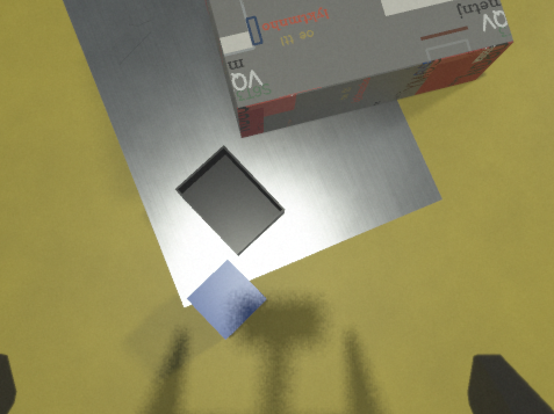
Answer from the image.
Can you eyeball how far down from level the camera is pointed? 81°
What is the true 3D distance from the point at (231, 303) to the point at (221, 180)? 10cm
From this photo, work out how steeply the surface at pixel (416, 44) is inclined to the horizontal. 0°
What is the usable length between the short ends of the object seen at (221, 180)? 6cm
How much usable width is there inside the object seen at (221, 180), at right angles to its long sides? 5cm
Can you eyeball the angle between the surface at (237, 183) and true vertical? 90°
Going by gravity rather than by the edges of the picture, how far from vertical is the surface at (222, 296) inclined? 90°
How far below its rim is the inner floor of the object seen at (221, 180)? 2cm
